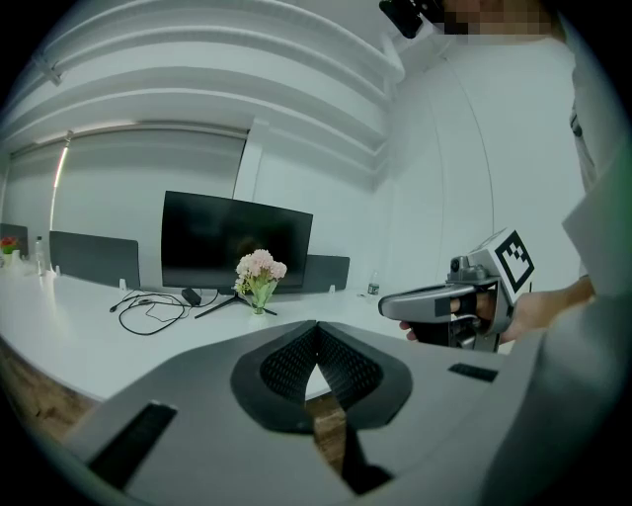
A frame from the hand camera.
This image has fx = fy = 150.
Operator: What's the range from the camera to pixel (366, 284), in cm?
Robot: Close to 122.0 cm.
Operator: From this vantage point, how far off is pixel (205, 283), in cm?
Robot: Pixel (205, 283) sits about 50.4 cm away.
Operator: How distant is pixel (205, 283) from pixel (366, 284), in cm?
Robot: About 113.3 cm apart.
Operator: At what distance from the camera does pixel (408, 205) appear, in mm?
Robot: Approximately 963 mm.
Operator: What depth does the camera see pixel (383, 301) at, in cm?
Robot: I'd say 15.2 cm.
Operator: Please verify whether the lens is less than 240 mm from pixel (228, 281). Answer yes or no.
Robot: no
